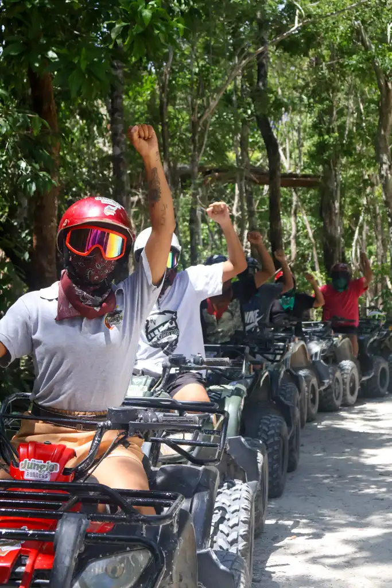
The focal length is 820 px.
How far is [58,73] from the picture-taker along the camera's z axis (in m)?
5.91

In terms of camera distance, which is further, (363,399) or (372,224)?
(372,224)

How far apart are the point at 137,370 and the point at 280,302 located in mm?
5960

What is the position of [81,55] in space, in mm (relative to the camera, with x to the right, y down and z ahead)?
(-815, -1703, 5836)

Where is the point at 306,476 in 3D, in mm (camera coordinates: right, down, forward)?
(1025, 1692, 7566)

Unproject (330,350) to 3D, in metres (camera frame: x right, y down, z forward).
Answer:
(1.87, 0.79, 11.36)

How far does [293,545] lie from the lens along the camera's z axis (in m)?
5.56

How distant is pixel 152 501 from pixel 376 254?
31595mm

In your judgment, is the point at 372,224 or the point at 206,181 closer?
the point at 206,181

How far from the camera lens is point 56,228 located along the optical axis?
965 centimetres

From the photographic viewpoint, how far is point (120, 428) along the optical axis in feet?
10.2

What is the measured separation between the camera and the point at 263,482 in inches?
214

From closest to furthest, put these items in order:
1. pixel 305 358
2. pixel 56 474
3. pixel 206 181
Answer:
pixel 56 474, pixel 305 358, pixel 206 181

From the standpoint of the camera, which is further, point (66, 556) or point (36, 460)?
point (36, 460)

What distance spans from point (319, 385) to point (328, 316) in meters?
2.28

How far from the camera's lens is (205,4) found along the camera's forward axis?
32.7 feet

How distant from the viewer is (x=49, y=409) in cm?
335

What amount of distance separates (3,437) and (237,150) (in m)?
18.2

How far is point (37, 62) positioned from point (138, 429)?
13.4ft

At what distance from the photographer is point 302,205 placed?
32.7m

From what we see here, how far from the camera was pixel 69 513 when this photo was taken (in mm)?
2465

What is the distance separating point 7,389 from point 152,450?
12.5ft

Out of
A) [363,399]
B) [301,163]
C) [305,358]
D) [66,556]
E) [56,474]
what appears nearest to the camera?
[66,556]
